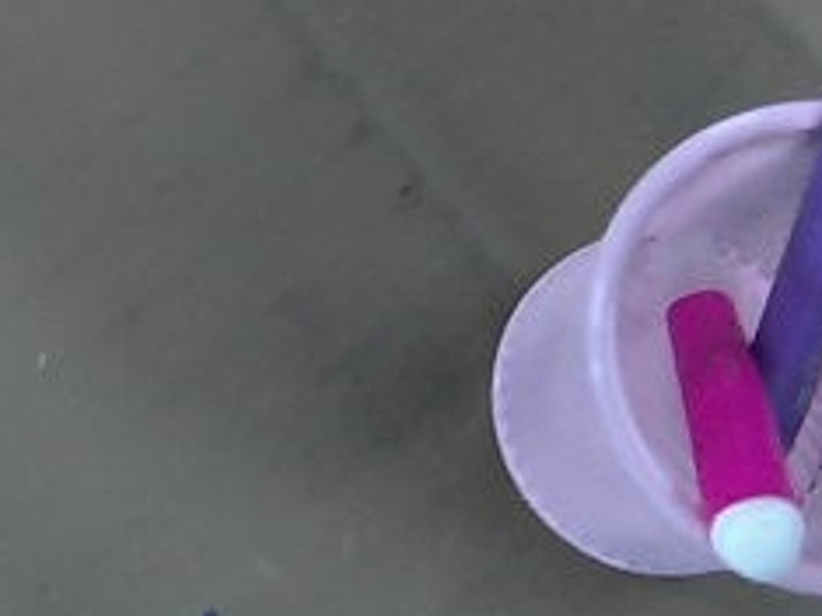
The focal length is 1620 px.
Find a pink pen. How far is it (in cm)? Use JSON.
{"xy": [750, 509], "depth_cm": 27.8}
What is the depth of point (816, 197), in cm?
26.5
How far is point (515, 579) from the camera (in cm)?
38.4
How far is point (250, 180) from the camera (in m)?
0.394
